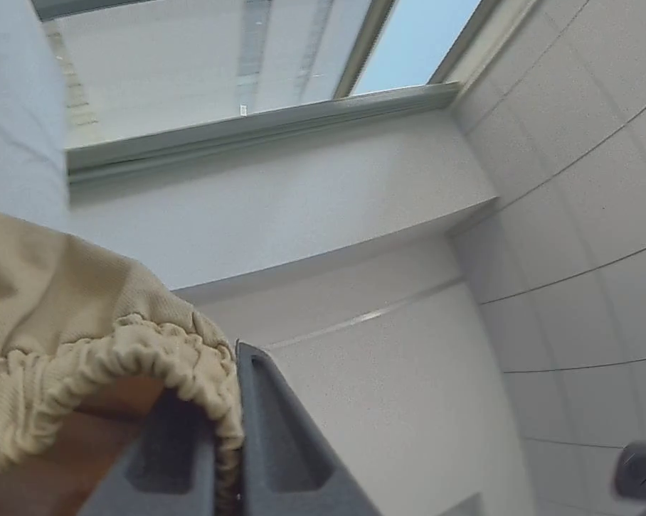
> the spot at (220, 312) vs the spot at (181, 143), which is further away
The spot at (220, 312)
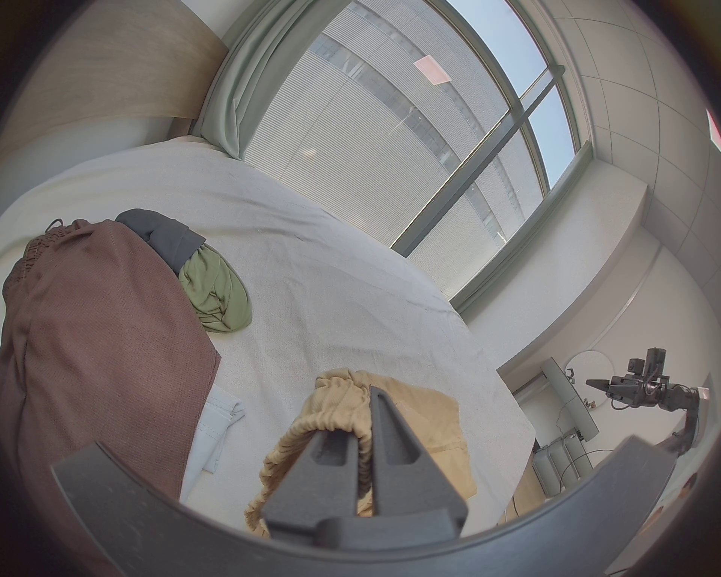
> the spot at (450, 213) vs the spot at (187, 314), which is further away
The spot at (450, 213)
